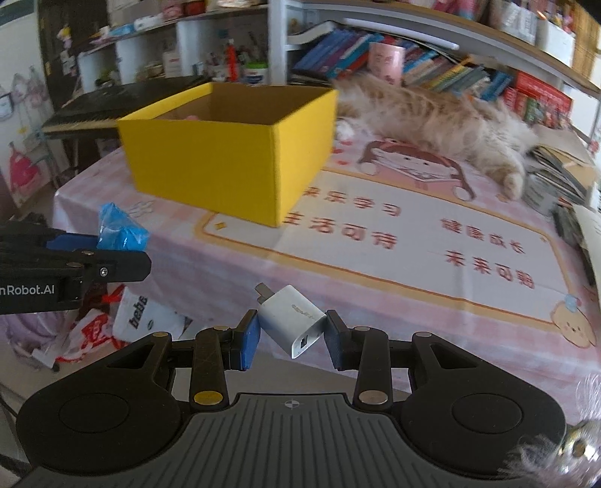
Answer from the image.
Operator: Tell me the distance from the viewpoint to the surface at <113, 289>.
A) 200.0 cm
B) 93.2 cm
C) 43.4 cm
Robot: B
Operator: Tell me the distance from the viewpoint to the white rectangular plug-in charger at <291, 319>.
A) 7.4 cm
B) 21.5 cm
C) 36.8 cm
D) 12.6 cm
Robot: D
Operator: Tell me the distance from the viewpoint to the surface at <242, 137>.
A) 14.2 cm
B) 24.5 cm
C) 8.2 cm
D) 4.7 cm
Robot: B
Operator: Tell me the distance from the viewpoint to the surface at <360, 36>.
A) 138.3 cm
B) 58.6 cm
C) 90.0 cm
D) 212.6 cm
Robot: B
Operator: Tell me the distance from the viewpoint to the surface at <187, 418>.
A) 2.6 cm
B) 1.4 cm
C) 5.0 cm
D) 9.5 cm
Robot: C
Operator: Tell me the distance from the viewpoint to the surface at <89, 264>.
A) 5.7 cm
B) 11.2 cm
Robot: B
